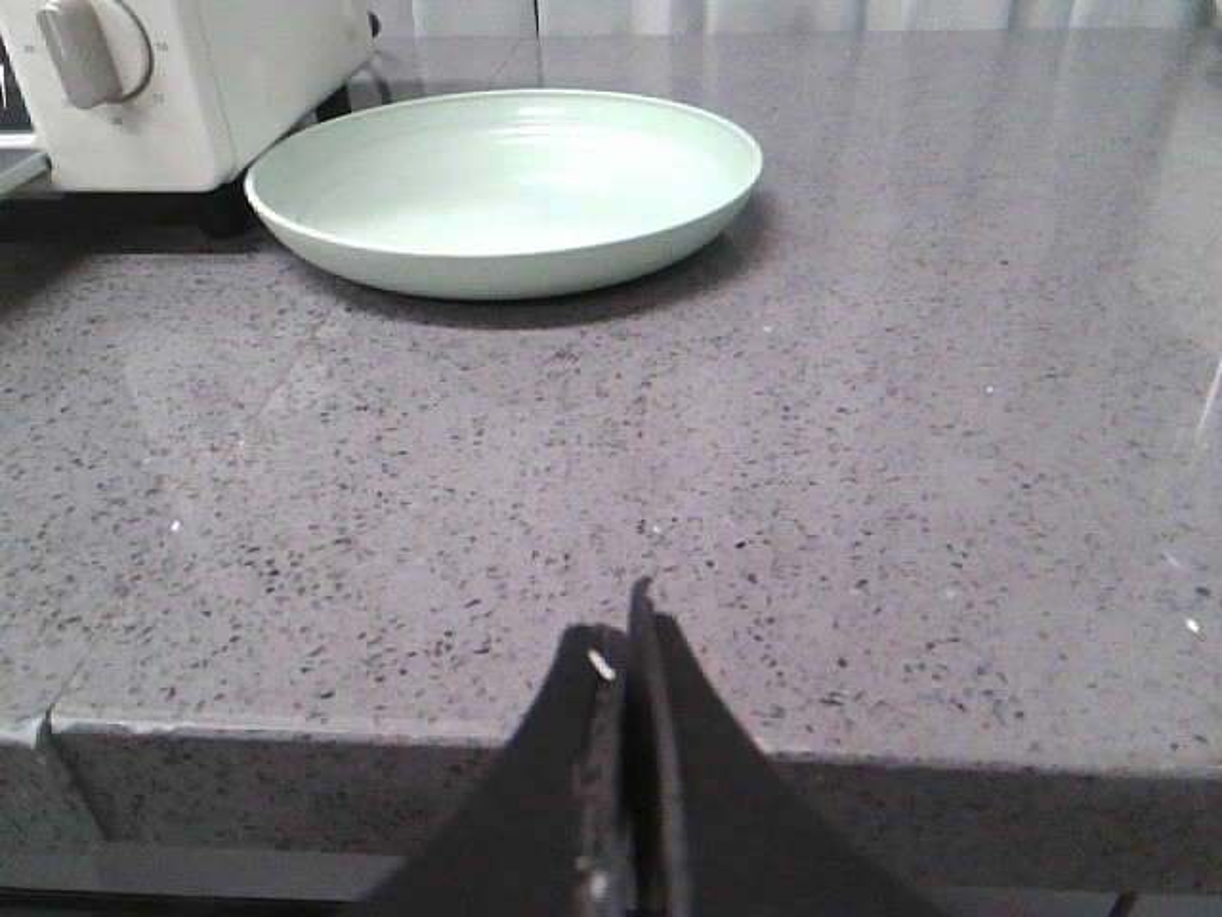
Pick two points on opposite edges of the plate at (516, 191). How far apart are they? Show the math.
Actual size ≈ 17.4 cm
Edges: (247, 194), (747, 194)
Size in the image = 747 - 247 = 500 px
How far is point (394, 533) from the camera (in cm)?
22.1
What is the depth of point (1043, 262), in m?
0.339
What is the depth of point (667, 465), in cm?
24.1
